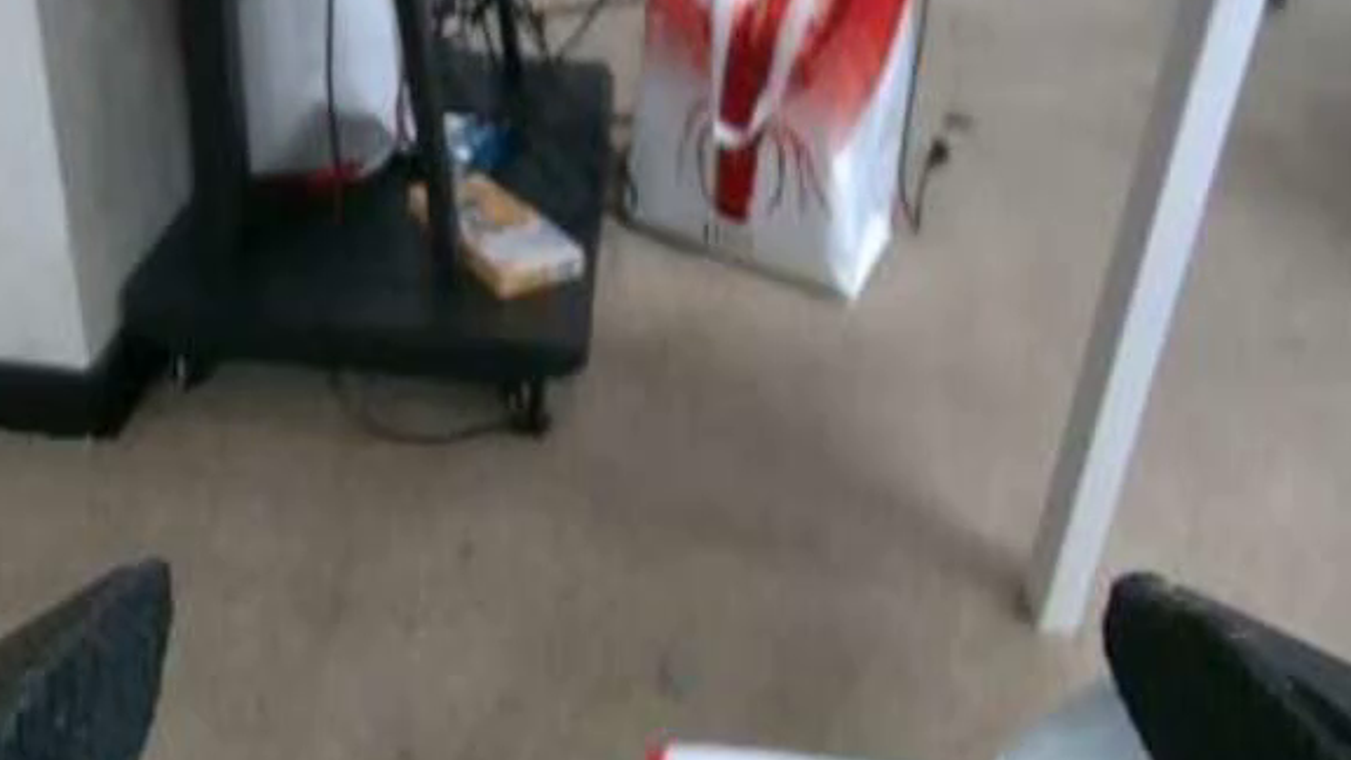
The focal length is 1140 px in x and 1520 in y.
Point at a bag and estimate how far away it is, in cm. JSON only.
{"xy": [779, 24], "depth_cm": 117.5}
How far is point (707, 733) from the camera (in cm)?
78.2
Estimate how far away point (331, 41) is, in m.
1.052
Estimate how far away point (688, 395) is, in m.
1.098
